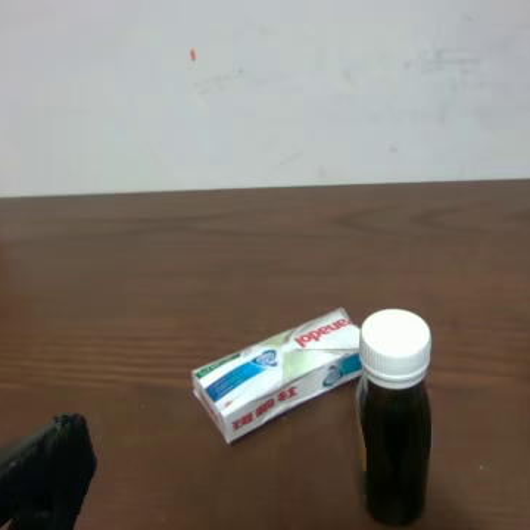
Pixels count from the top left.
Before the grasp: does the white cap fit within a 5 centimeters grip aperture? (yes/no)
Answer:
Yes
Distance from the bottle located at (393, 410) to the white toothpaste box located at (255, 383)? No need to be exact.
Answer:
approx 11 centimeters
